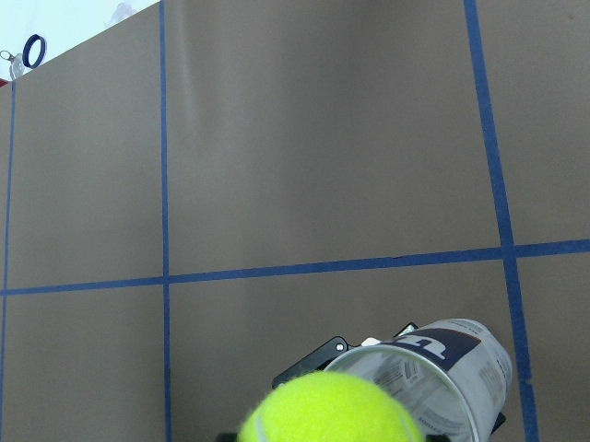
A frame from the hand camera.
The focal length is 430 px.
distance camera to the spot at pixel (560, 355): 328 mm
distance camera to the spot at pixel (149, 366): 552 mm
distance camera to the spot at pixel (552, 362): 330 mm
